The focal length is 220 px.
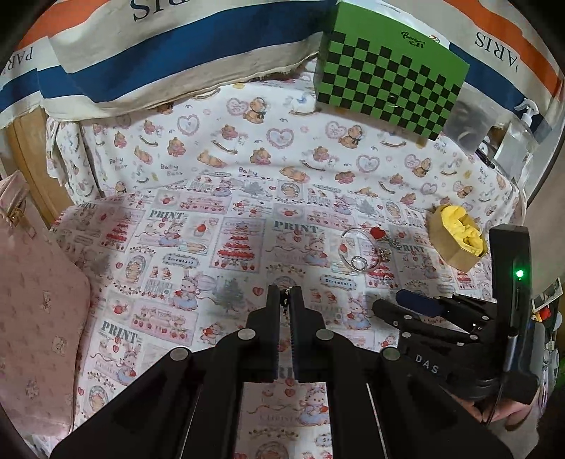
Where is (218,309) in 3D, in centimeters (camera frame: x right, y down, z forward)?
(-6.0, 7.1, 19.4)

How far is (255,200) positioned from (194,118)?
0.483 feet

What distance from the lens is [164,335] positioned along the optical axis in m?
0.167

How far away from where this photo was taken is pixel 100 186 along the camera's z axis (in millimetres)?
339

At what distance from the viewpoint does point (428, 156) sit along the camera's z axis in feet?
0.863

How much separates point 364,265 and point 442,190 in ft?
0.765

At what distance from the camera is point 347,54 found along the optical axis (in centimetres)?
16.2

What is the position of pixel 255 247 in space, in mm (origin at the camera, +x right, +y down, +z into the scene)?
(-29, 13, 241)

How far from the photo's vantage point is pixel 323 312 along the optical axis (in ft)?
0.658

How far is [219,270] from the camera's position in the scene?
0.727 ft

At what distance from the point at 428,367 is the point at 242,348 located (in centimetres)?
11.8

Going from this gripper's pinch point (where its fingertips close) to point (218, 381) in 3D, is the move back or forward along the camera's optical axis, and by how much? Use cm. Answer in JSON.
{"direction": "back", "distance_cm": 7.7}

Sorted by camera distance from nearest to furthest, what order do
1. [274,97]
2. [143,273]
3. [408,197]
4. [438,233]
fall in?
1. [143,273]
2. [274,97]
3. [438,233]
4. [408,197]

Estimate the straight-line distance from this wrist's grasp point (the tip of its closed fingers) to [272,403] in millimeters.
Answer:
108

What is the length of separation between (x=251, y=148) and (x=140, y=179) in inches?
8.86

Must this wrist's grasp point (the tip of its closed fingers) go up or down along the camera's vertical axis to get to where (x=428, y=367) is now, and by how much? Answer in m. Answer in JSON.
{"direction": "down", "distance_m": 0.049}

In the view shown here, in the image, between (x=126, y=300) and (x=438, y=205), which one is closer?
(x=126, y=300)

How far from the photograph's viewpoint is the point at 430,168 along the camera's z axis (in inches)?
10.94

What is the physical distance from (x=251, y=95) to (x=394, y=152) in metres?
0.215

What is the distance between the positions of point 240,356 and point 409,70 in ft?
0.960

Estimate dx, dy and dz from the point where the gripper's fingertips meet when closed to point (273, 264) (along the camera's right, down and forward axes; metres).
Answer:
(-0.008, -0.004, 0.099)

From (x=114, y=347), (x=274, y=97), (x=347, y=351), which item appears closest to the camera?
(x=347, y=351)

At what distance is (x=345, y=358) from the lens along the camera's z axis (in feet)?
0.211

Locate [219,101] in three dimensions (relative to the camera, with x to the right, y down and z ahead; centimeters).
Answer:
(-8.0, -17.4, 23.3)

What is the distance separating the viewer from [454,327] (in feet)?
0.653

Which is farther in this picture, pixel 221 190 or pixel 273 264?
pixel 221 190

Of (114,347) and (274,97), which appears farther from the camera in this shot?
(274,97)
